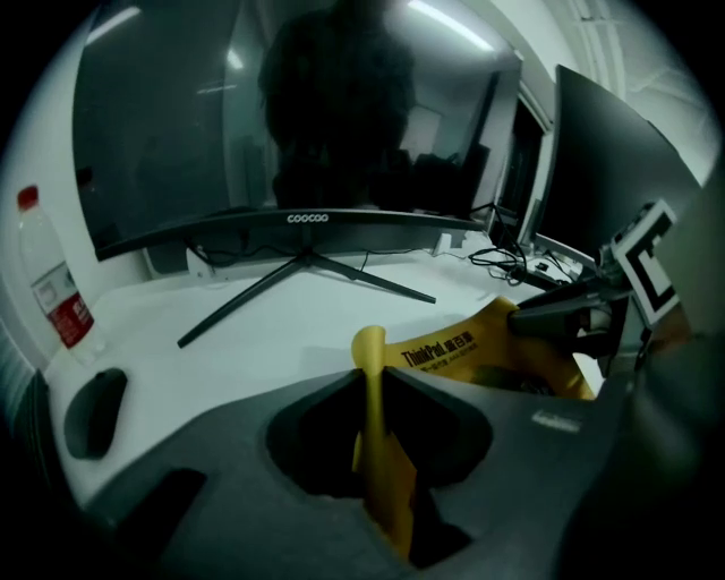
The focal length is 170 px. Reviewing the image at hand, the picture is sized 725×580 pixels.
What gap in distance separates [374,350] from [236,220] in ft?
0.592

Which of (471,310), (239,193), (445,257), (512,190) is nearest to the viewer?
(239,193)

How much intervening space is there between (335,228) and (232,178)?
188mm

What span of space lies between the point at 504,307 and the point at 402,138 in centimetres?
22.3

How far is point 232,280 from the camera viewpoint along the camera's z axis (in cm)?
24.2

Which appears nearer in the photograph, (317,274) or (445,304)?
(445,304)

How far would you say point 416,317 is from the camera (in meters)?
0.209

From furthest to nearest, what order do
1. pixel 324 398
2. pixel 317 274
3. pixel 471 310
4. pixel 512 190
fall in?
pixel 512 190, pixel 317 274, pixel 471 310, pixel 324 398

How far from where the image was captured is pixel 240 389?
11.0cm

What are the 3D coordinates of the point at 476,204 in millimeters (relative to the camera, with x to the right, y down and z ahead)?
(186, -142, 242)

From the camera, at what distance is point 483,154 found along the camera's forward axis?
0.612 feet

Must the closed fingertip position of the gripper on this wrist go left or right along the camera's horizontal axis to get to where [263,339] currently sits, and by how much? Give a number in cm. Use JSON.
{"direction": "left", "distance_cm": 11.3}

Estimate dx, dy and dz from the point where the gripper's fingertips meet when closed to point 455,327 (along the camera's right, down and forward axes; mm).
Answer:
(83, -13, 50)

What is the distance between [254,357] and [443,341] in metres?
0.180

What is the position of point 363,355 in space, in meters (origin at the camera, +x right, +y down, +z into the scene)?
(-0.002, 0.044, 0.108)

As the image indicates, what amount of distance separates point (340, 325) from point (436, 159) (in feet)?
0.777

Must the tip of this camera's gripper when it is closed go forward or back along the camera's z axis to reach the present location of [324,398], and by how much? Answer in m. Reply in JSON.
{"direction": "back", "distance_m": 0.047}

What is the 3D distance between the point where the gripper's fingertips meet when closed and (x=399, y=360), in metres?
0.037

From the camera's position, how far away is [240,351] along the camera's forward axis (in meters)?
0.140

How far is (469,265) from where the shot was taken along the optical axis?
1.276ft

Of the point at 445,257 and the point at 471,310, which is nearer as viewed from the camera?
the point at 471,310

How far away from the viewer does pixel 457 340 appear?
15.3 centimetres

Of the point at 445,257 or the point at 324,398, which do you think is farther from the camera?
the point at 445,257

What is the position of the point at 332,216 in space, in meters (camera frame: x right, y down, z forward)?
(-0.037, -0.080, 0.181)

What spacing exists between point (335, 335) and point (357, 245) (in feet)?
0.703

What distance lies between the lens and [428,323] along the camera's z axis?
203mm

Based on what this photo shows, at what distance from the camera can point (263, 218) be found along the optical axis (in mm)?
154
